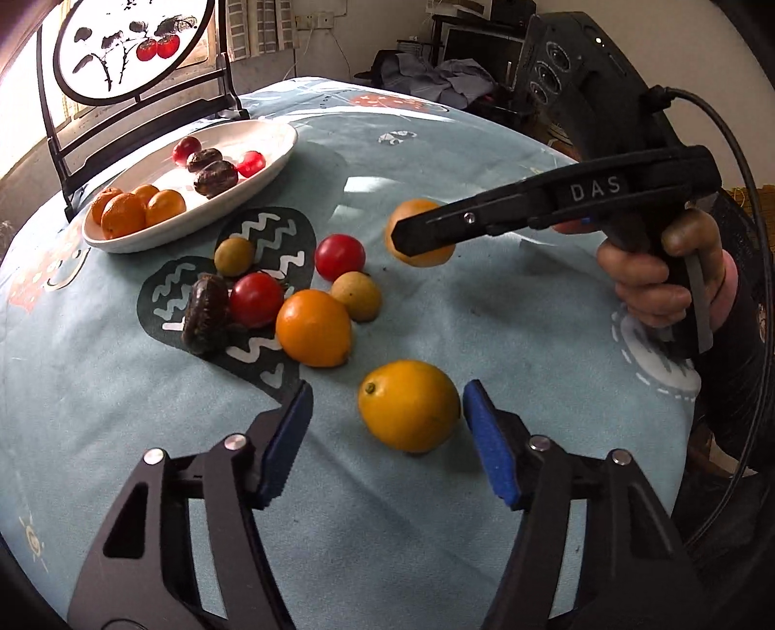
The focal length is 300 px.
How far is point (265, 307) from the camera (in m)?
0.145
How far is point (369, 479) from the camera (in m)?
0.112
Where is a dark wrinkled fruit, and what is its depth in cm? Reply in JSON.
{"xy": [216, 178], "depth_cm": 21.4}
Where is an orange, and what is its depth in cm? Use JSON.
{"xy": [313, 329], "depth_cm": 12.8}
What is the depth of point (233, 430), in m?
0.120
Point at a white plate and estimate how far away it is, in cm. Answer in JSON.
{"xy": [270, 138], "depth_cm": 29.5}
